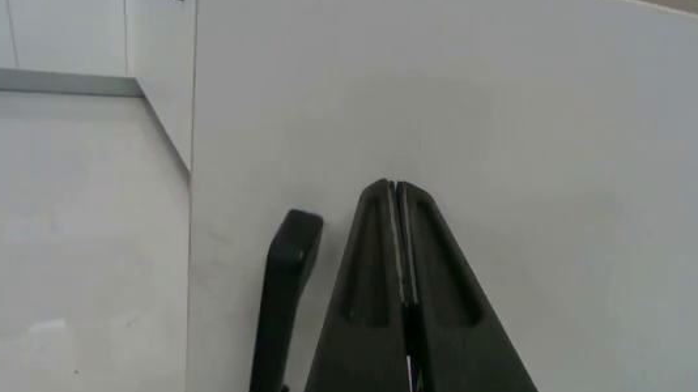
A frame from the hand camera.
Is the surface at (135, 93) at less than 3.7 ft from the camera? Write 1 for yes and 0 for no.
0

I want to know how far the surface at (56, 208) is from the camera.
Roughly 3.7 ft.

Checking: how far is the surface at (33, 32) from the surface at (59, 370)?
Somewhere around 4.3 ft.

Is the surface at (119, 5) more remote from the camera than the surface at (59, 370)? Write 1 for yes and 0 for no.
1

Please estimate how far the surface at (119, 5) lies from the surface at (152, 92).
About 1.2 ft apart.

Work out how far the surface at (152, 92) is from the camera's viewpoint.
That's 5.2 ft.

Figure out whether the surface at (33, 32) or the surface at (16, 251) is nearer the camera.
Closer: the surface at (16, 251)

how far is it the surface at (56, 208) to the surface at (135, 93)
Just about 2.5 ft.

